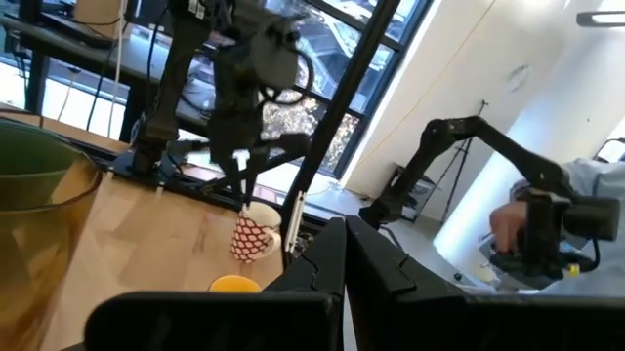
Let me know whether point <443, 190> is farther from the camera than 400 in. no
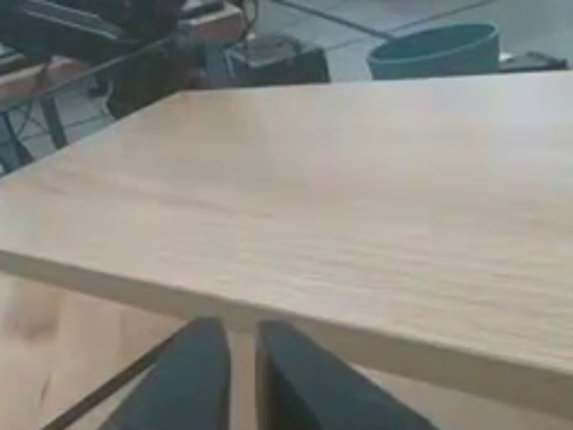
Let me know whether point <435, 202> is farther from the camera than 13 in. no
